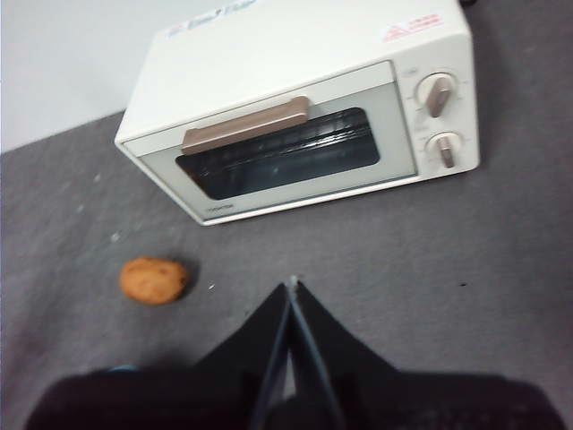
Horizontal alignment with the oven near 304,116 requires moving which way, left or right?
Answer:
right
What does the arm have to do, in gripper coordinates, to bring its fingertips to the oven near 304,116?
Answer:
Right 0.011 m / up 0.023 m / forward 0.253 m.
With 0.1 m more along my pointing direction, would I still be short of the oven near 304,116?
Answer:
Yes.
